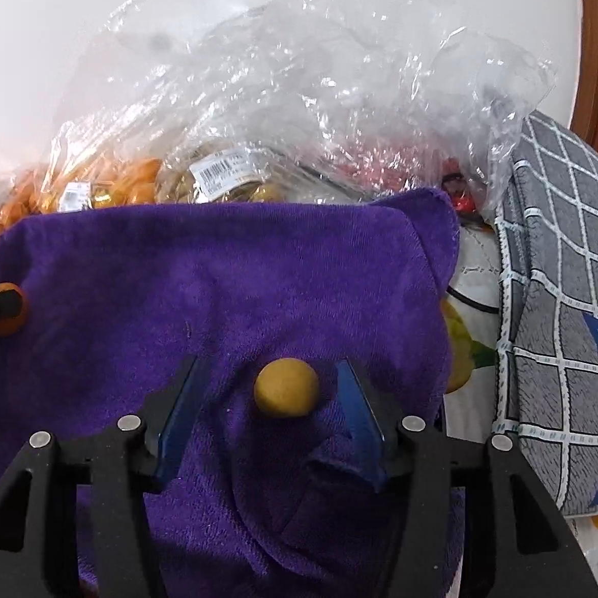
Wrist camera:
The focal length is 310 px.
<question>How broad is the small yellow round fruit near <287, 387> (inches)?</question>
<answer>1.1 in</answer>
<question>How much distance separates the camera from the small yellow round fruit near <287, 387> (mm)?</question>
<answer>120 mm</answer>
